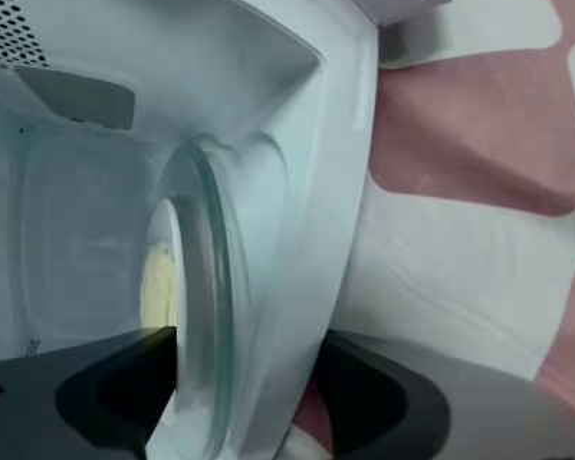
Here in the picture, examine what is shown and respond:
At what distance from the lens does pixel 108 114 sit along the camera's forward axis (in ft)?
0.374

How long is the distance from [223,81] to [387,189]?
81 millimetres

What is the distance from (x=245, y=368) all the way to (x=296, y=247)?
0.167 ft

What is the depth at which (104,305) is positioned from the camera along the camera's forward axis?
0.220 meters

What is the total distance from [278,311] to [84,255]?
277 millimetres

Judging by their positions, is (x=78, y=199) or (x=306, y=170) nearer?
(x=306, y=170)

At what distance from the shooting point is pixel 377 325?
87mm

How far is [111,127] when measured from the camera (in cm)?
14.4

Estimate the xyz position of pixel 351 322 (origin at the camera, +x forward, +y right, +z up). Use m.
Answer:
(0.096, 0.030, -0.042)

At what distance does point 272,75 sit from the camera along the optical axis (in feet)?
0.209

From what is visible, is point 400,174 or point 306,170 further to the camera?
point 400,174

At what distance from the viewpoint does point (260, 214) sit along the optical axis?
0.251 ft

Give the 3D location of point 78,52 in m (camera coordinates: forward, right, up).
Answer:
(0.046, -0.079, 0.071)

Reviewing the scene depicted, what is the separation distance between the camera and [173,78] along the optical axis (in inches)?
2.94

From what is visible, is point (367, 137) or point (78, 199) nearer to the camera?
point (367, 137)

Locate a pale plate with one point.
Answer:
(197,282)

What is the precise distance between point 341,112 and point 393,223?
4.9 centimetres

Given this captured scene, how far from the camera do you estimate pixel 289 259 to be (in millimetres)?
65
